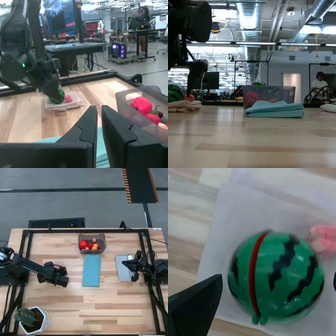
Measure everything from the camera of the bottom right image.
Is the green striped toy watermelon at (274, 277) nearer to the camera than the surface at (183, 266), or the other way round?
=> The green striped toy watermelon at (274, 277)
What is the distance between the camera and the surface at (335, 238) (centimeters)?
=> Approx. 11.2 centimeters
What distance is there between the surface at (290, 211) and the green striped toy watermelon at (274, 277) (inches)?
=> Approx. 2.9 inches
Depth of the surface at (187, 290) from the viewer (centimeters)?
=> Approx. 7.9 centimeters
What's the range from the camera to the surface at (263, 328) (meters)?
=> Approx. 0.132 meters
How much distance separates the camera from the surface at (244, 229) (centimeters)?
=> Approx. 13.3 centimeters
